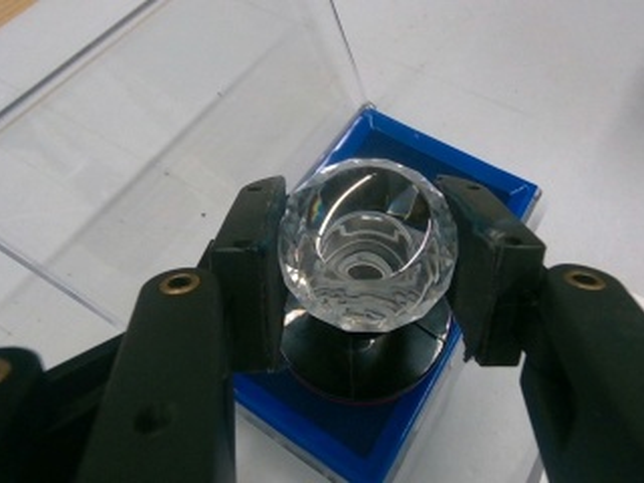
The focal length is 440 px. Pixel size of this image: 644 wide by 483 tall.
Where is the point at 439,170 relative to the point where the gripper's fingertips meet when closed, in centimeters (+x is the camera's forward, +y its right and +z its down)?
(7.7, 4.1, -2.6)

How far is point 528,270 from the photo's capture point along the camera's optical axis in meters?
0.076

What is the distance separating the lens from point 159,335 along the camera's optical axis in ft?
0.212

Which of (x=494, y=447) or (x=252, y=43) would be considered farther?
(x=252, y=43)

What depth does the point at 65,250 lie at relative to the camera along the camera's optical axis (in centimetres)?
19.1

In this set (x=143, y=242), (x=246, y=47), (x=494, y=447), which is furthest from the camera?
(x=246, y=47)

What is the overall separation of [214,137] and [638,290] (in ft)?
0.653

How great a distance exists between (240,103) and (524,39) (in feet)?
0.529

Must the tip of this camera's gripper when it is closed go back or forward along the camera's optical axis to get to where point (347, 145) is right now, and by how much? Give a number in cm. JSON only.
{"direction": "forward", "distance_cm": 8.1}

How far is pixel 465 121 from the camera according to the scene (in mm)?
213

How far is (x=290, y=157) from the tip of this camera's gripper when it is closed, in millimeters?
109

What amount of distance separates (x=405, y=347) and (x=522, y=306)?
36mm

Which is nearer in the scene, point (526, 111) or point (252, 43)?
point (526, 111)

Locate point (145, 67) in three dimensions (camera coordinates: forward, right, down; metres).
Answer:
(0.240, -0.096, -0.095)

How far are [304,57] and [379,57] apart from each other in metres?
0.041

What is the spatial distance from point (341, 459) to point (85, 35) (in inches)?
10.36

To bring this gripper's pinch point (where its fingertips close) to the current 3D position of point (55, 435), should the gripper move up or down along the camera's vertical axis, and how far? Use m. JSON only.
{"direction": "down", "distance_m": 0.032}

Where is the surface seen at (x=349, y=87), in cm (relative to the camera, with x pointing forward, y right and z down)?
(22.8, 1.4, -8.0)

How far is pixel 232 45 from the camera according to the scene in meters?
0.246

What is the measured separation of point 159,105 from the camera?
8.94 inches

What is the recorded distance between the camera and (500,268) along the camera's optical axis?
0.248 ft

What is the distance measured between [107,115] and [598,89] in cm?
25.3

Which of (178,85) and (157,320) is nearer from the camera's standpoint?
(157,320)

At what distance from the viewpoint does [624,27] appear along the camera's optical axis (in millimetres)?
241

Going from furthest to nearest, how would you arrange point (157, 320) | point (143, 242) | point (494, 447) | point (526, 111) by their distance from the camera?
point (526, 111) → point (143, 242) → point (494, 447) → point (157, 320)

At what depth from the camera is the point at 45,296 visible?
7.13 inches

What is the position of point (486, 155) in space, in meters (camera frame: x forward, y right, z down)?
(0.204, 0.078, -0.040)
